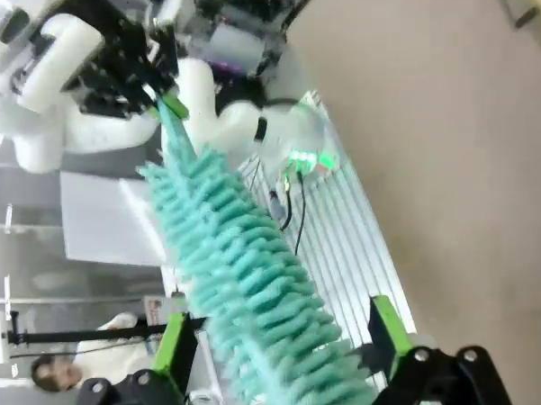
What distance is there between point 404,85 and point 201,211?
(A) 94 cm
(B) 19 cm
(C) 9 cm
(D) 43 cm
D
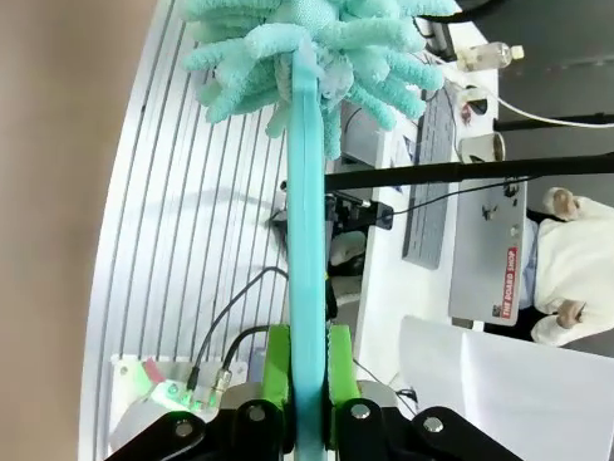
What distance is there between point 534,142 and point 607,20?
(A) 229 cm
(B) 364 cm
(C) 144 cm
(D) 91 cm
D
